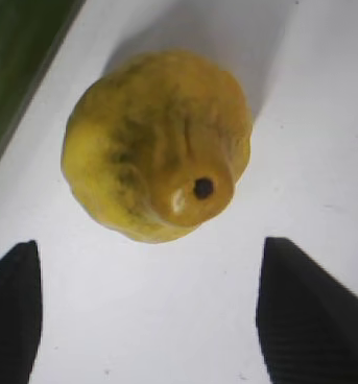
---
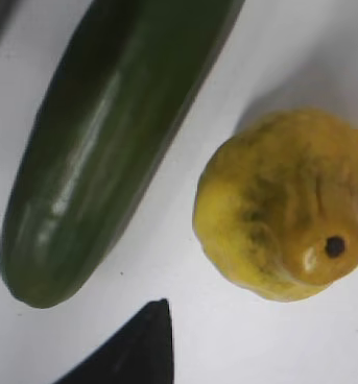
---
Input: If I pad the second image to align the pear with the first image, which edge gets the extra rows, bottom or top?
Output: bottom
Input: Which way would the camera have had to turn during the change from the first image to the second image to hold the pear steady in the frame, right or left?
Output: right
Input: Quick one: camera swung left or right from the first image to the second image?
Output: left
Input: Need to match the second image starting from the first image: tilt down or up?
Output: up
